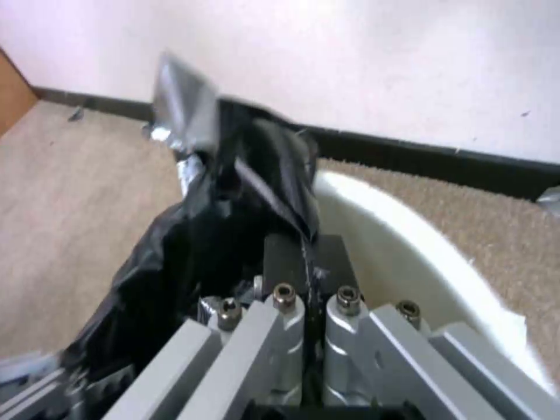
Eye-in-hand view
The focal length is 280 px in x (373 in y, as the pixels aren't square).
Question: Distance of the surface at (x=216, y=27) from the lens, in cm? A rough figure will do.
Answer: 55 cm

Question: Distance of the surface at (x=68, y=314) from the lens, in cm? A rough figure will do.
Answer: 62 cm

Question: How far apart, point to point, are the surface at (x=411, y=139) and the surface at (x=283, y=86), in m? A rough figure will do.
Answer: 0.25 m

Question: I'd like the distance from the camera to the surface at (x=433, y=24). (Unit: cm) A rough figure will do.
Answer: 38 cm

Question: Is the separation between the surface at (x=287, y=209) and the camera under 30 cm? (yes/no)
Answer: Yes

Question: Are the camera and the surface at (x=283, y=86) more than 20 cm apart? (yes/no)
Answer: Yes

